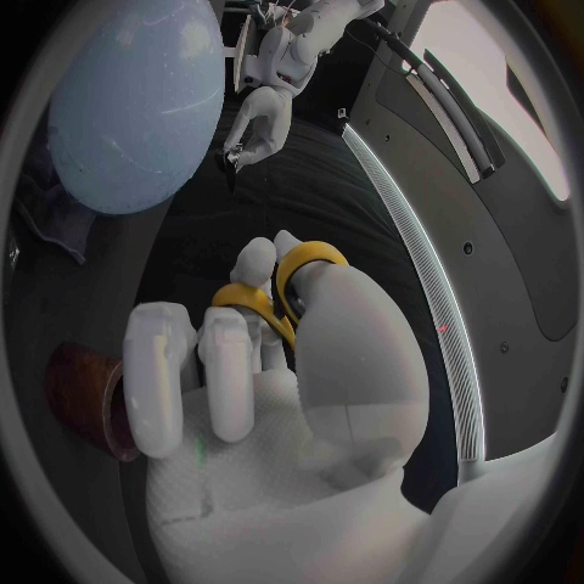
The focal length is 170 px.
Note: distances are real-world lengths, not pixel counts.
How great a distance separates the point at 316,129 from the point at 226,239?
207.3cm

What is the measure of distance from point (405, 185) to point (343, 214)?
814 mm

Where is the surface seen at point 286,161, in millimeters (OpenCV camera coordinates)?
(-10, -837, 1158)

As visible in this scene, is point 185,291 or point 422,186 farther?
point 422,186

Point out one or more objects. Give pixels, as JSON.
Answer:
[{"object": "brown cup", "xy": [78, 389]}, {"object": "yellow-handled scissors", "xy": [297, 274]}, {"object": "pale blue balloon", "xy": [135, 102]}]

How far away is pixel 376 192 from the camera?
57.08 inches

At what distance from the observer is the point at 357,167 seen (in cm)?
158.5

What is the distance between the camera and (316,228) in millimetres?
932

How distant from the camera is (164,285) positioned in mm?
528

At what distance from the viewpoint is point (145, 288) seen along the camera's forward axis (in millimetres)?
490

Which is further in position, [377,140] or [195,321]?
[377,140]

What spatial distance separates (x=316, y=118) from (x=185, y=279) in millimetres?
2526

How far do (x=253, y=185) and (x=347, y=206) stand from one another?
0.708 meters

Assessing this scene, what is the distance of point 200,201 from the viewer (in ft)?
2.413

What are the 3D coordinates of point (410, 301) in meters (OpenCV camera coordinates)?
(0.855, 0.055, 0.952)

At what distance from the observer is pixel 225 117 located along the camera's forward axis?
50.88 inches

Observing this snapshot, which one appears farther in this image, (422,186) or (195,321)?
(422,186)

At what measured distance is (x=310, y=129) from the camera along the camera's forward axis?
1.744 meters
